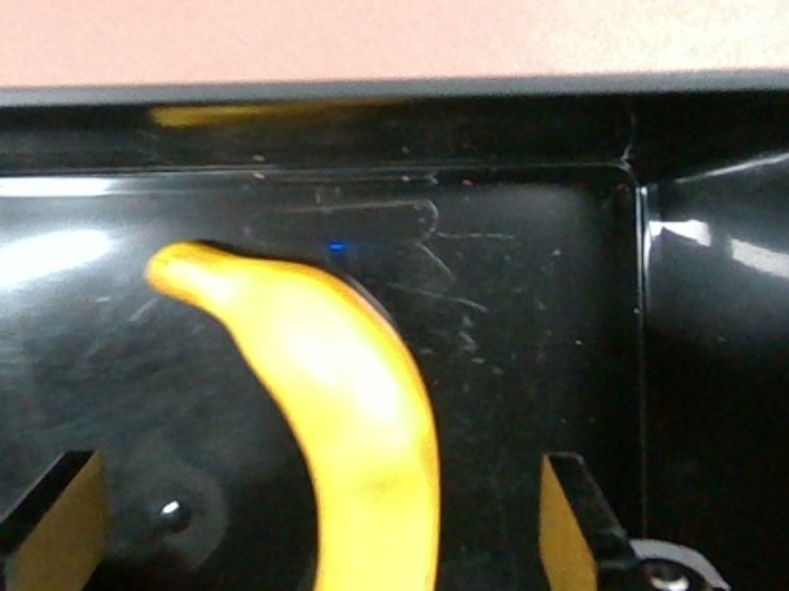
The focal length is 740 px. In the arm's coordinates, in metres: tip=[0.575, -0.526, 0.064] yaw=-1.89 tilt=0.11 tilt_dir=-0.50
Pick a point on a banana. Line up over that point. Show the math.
Banana: at (345, 383)
Spot straight below the gripper: (328, 454)
Gap right in the picture ≈ 0.005 m
Gap up in the picture ≈ 0.019 m
Picture right, in the arm's axes = (cos(yaw), sin(yaw)) = (cos(-1.89), sin(-1.89)) = (-0.314, -0.949)
Picture up, in the arm's axes = (-sin(yaw), cos(yaw)) = (0.949, -0.314)
Move = gap right × picture right + gap up × picture up = 0.005 × (-0.314, -0.949) + 0.019 × (0.949, -0.314) = (0.016, -0.011) m
Goal = tip + move = (0.575, -0.526) + (0.016, -0.011) = (0.591, -0.537) m
Length of the move = √(0.016² + (-0.011)²) = 0.019 m
Lined up already (within 0.02 m)? 0.019 < 0.02, so yes
